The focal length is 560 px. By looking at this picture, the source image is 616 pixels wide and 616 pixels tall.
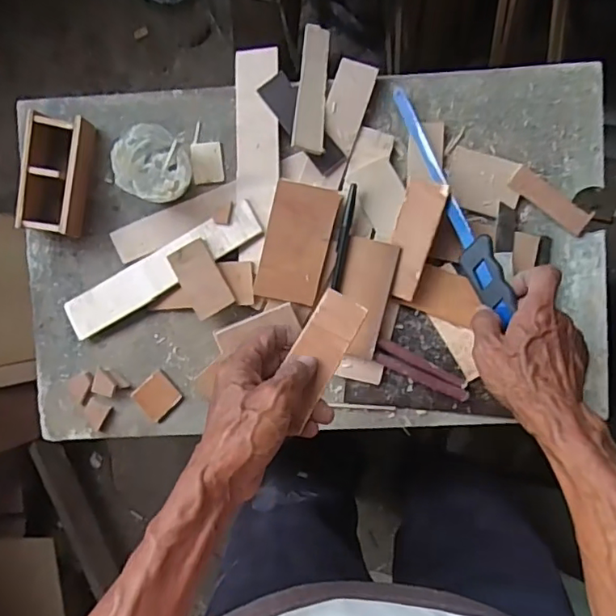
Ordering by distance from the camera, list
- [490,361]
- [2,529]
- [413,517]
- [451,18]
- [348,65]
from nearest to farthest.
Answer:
1. [490,361]
2. [348,65]
3. [413,517]
4. [451,18]
5. [2,529]

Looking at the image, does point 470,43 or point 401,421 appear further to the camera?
point 470,43

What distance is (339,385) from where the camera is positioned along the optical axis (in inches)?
22.27

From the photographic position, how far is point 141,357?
57.9 centimetres

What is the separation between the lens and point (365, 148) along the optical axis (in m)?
0.543

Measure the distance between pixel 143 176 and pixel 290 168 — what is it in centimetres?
14.7

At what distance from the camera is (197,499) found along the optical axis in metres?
0.348

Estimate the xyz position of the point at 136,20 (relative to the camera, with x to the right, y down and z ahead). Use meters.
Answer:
(-0.337, -0.564, 1.100)

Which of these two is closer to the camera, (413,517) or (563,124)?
(563,124)

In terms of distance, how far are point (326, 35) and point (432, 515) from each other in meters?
0.528

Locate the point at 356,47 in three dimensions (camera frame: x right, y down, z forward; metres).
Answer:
(0.093, -0.502, 1.079)

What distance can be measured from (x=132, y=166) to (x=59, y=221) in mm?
89

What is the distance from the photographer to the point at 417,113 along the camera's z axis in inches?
21.20

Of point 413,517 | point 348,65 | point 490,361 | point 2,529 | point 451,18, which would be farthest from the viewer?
point 2,529

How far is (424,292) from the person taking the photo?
547mm

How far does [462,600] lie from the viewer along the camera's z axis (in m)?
0.449

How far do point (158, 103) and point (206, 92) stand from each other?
0.051 metres

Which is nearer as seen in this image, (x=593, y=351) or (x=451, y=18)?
(x=593, y=351)

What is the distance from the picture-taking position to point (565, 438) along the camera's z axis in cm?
38.6

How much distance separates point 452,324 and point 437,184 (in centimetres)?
13.5

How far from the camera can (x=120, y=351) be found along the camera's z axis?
579 mm

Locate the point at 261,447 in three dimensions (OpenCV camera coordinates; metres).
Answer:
(-0.030, 0.091, 0.366)

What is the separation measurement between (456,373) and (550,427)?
164 millimetres
